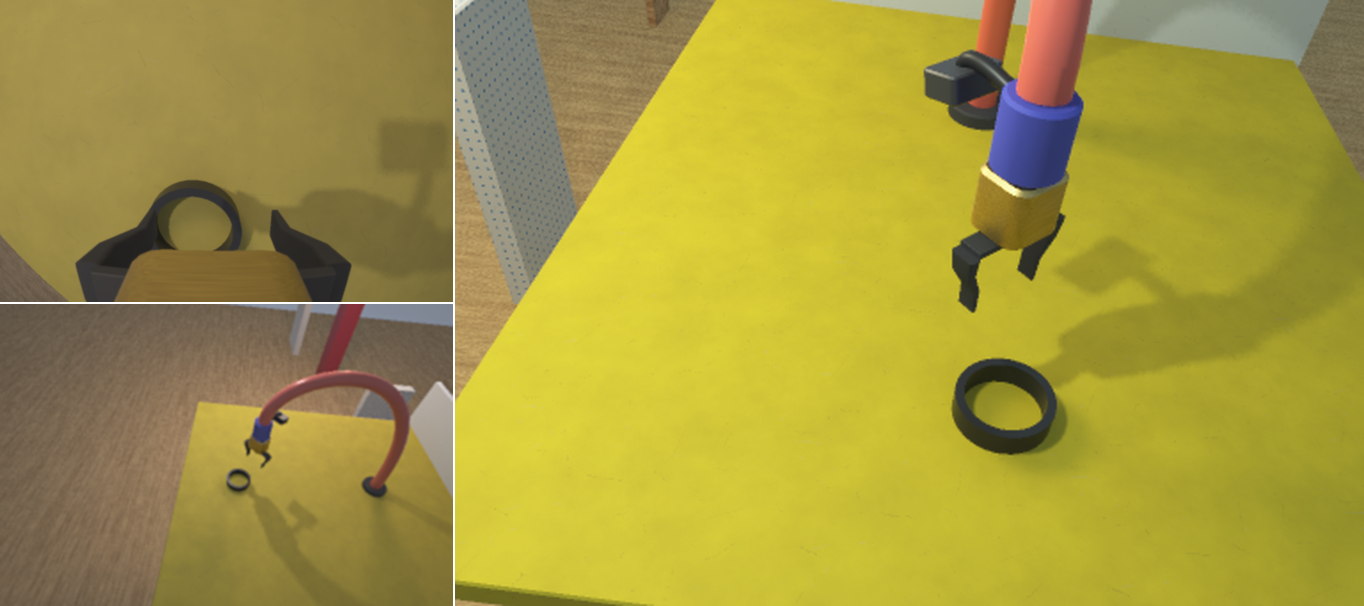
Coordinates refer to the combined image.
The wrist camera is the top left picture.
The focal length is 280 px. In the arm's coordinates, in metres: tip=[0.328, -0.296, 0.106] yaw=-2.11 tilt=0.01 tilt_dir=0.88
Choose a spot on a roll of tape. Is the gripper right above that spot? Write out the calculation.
Roll of tape: at (203, 192)
Spot straight below the gripper: (214, 175)
Gap right in the image ≈ -0.010 m
Gap up in the image ≈ -0.009 m
Image right, in the arm's axes = (cos(yaw), sin(yaw)) = (cos(-2.11), sin(-2.11)) = (-0.513, -0.858)
Image up, in the arm's axes = (-sin(yaw), cos(yaw)) = (0.858, -0.513)
Move = gap right × image right + gap up × image up = -0.010 × (-0.513, -0.858) + (-0.009) × (0.858, -0.513) = (-0.003, 0.013) m
Target = tip + move = (0.328, -0.296) + (-0.003, 0.013) = (0.325, -0.283) m
Distance to move = √((-0.003)² + 0.013²) = 0.013 m
Lined up (within 0.02 m)? 0.013 < 0.02, so yes
